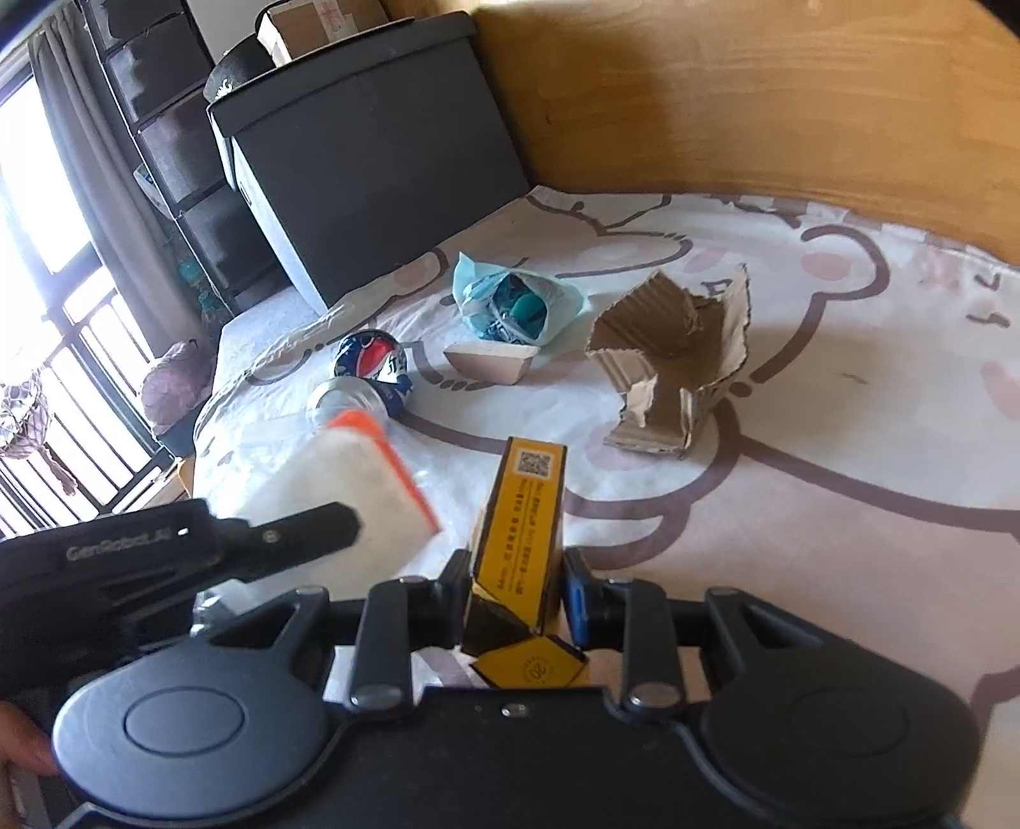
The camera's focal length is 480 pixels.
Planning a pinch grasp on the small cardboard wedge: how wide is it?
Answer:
Around 29 mm.
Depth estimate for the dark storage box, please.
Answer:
Around 494 mm.
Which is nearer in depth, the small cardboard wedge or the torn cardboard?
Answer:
The torn cardboard.
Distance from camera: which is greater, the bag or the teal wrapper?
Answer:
The teal wrapper.
